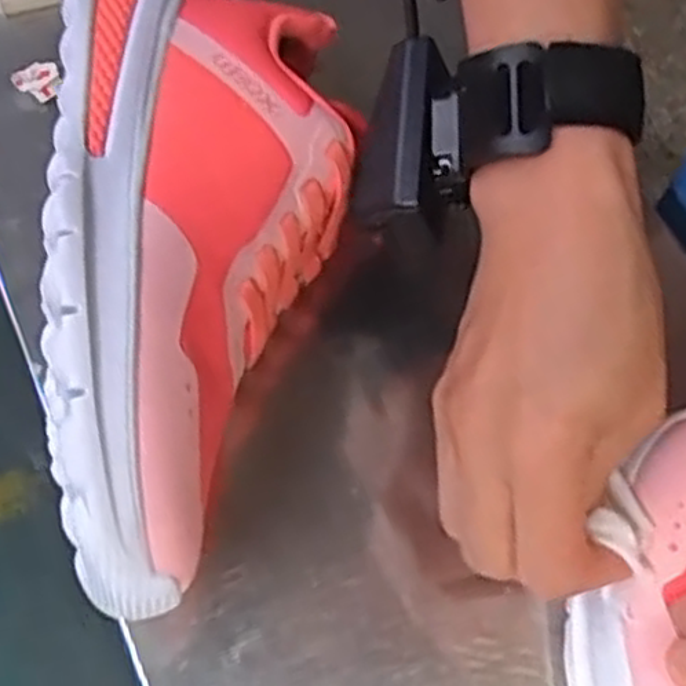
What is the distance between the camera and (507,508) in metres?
0.284

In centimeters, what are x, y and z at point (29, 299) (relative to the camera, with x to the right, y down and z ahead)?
(-12.1, -1.7, 35.9)

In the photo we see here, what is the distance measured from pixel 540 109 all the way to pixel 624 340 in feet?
0.234

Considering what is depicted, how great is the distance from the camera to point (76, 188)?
0.892 feet

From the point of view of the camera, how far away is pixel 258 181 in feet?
1.033

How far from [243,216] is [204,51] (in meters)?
0.068

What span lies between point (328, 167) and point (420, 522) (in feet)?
0.461

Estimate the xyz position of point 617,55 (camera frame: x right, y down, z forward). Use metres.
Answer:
(0.082, -0.086, 0.276)

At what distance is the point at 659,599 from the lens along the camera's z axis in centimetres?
31.1

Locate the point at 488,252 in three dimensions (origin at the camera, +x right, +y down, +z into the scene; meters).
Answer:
(0.046, -0.030, 0.302)

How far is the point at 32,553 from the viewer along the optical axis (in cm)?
35.4

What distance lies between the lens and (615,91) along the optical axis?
0.914 ft

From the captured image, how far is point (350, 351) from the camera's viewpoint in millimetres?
430

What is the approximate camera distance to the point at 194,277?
0.936 ft

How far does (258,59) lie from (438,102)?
0.225 feet

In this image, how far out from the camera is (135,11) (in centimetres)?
32.3
